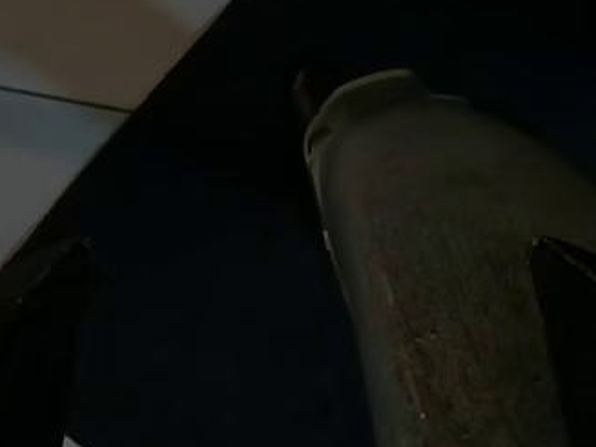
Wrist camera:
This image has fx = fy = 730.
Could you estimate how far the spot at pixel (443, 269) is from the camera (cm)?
The camera is 13cm from the spot at pixel (443, 269).
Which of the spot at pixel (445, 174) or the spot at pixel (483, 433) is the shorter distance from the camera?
The spot at pixel (483, 433), I think.
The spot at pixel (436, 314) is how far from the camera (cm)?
The depth is 12cm.
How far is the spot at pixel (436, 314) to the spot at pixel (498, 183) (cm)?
approx 4cm
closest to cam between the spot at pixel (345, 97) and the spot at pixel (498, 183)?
That would be the spot at pixel (498, 183).
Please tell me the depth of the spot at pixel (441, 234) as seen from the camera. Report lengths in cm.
It's roughly 14cm from the lens.
